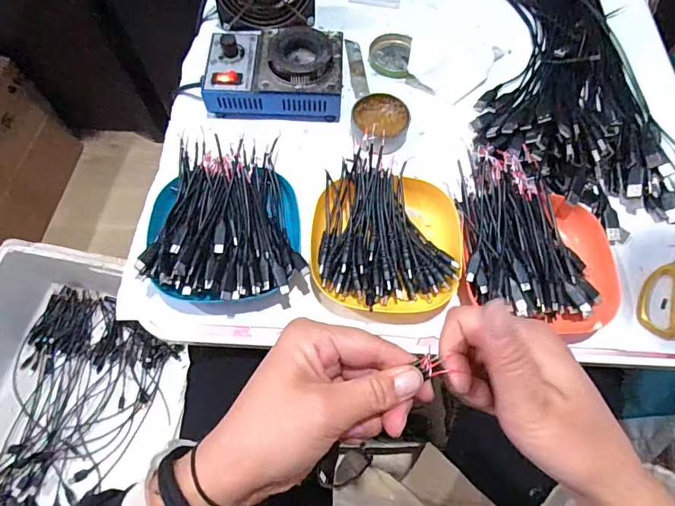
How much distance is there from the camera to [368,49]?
0.551 m

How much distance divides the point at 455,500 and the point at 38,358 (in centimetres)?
83.6

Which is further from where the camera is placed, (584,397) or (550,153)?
(550,153)

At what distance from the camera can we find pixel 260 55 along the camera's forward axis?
488mm

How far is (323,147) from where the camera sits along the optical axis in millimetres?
500

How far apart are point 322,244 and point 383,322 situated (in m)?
0.092

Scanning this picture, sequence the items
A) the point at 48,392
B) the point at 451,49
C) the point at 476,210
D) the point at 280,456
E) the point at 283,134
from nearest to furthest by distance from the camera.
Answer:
1. the point at 280,456
2. the point at 476,210
3. the point at 283,134
4. the point at 451,49
5. the point at 48,392

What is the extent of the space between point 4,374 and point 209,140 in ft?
2.439

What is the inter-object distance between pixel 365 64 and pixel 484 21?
0.161 meters

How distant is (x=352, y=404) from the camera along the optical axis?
22.4 cm

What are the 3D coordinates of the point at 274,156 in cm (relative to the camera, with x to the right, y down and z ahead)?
(-6.8, -10.3, 47.2)

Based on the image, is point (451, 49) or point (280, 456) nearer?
point (280, 456)

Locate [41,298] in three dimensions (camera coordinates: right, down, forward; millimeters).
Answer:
(-606, 93, 906)

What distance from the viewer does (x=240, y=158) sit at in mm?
430

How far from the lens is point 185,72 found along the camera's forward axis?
53.8 centimetres

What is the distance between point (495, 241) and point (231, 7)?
1.373 feet

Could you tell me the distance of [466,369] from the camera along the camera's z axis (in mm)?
249

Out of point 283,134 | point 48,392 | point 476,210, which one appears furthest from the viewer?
point 48,392

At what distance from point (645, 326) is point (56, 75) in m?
1.153

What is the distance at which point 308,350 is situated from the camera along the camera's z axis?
9.29 inches

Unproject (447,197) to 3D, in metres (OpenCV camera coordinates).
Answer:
(0.110, -0.056, 0.445)

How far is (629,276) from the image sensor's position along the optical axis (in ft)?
1.416
